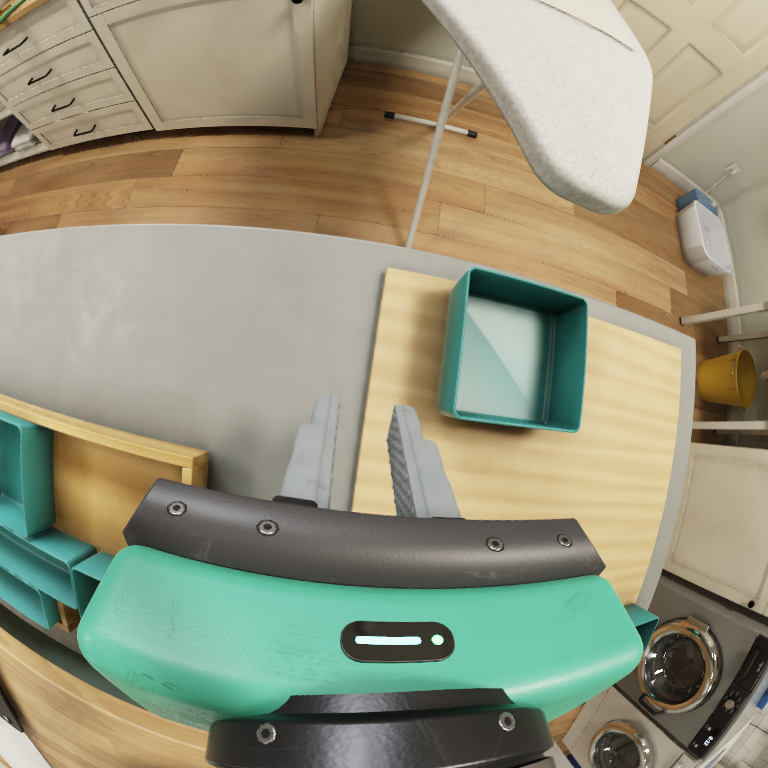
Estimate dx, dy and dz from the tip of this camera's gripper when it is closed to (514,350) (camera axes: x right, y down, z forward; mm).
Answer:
(111, -42, 94)

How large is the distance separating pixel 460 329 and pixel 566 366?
0.098m

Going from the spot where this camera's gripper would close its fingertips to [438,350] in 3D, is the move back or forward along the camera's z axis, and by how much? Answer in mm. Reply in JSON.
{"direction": "forward", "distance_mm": 90}

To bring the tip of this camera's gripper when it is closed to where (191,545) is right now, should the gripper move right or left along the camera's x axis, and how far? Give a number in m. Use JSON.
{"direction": "left", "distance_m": 0.028}

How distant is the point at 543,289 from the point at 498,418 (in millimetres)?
101

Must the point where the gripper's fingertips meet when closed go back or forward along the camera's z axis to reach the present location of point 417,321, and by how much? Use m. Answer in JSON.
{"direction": "forward", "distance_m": 0.089}

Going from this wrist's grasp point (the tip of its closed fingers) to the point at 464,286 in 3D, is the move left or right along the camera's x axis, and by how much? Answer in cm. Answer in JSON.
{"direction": "right", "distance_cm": 6.1}

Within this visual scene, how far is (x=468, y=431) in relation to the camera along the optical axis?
0.254m

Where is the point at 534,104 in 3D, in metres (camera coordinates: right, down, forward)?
(0.121, -0.225, 0.199)

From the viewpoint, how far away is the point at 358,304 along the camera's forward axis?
25.6 centimetres

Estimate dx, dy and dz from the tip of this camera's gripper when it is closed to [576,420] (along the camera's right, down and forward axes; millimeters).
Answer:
(146, 10, 58)

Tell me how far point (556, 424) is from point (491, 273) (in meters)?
0.124

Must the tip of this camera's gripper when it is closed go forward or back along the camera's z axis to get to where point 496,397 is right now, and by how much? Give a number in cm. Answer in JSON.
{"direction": "forward", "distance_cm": 9.1}

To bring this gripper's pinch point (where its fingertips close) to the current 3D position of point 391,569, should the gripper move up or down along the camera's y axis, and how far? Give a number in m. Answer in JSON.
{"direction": "down", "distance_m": 0.020}

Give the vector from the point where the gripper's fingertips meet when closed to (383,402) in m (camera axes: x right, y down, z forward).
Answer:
(0.009, -0.003, 0.084)

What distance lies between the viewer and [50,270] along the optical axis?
0.221 m

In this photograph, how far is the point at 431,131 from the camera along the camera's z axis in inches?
44.34

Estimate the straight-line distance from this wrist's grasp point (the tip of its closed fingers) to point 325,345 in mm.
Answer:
104

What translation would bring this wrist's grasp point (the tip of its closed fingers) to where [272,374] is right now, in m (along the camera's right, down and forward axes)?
(-0.072, -0.023, 0.083)

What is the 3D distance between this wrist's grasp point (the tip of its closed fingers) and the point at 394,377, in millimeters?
89
